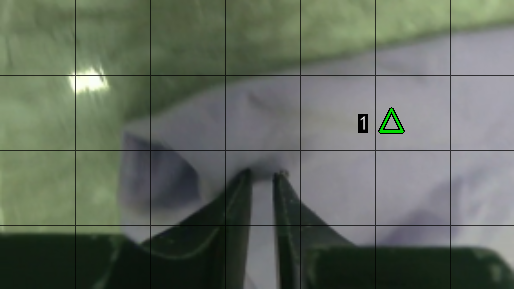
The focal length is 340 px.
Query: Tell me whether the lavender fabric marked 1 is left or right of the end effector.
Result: right
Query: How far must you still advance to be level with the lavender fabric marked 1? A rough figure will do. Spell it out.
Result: one inch
